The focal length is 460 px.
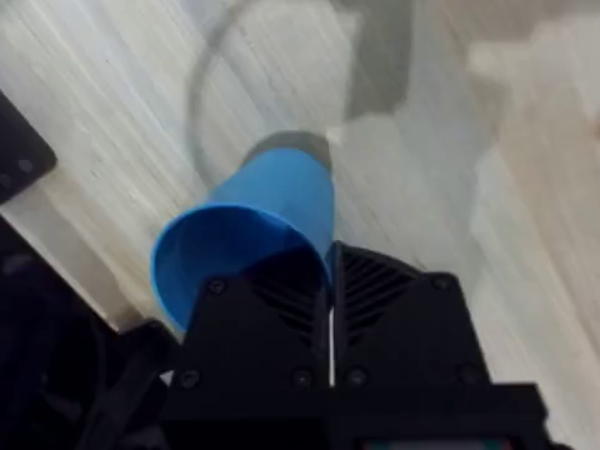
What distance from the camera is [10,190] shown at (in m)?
0.295

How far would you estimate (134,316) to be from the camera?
354mm

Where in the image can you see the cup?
[246, 234]

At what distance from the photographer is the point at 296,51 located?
0.809ft

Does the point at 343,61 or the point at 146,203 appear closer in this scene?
the point at 343,61

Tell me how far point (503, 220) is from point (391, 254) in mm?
72

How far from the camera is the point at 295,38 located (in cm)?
24.4

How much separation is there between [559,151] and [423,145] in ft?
0.250

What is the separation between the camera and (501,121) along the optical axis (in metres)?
0.248

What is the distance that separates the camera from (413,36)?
235 millimetres

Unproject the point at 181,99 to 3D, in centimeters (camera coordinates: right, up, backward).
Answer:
(-6.8, 7.3, -26.9)

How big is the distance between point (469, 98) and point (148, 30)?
17.9 centimetres

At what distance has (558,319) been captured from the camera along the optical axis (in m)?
0.303

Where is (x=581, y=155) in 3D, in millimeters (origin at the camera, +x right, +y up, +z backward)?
(160, 39, -250)

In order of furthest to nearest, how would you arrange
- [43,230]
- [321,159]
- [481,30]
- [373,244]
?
[43,230] → [373,244] → [321,159] → [481,30]

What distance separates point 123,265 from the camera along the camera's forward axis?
0.332 meters

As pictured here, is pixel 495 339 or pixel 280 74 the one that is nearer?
pixel 280 74

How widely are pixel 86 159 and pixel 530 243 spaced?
11.22 inches
